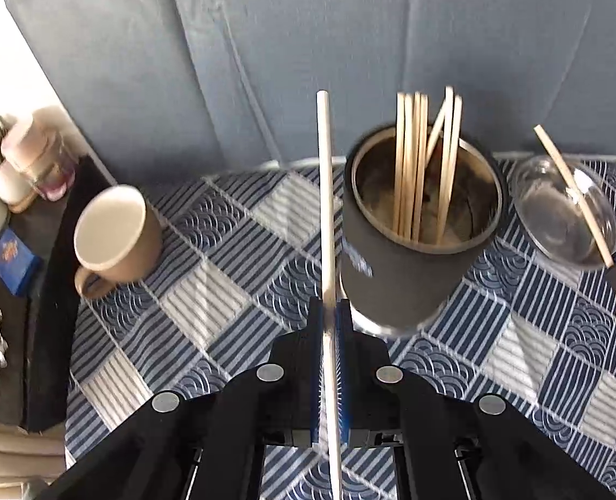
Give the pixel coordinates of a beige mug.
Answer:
(119, 236)

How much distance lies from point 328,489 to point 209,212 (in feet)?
1.06

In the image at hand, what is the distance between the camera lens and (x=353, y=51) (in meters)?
0.26

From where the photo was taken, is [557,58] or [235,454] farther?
[557,58]

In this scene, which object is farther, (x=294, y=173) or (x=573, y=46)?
(x=294, y=173)

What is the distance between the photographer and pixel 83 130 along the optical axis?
0.32 metres

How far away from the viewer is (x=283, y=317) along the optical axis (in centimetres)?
32.0

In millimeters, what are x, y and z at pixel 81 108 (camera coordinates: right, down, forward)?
(-263, -155, 293)

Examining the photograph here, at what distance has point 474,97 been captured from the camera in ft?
0.99

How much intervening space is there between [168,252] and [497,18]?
42.2 cm

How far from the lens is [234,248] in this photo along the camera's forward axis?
14.23 inches

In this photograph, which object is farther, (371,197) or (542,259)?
(542,259)

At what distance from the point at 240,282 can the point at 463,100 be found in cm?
31.0

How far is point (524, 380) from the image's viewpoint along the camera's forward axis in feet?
0.87

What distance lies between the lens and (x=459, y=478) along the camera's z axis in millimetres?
47

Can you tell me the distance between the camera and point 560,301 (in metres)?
0.30

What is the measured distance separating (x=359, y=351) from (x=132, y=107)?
34.9 cm

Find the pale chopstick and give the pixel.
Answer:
(326, 209)

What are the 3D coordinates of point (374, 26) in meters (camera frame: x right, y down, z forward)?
(0.055, -0.191, 0.236)
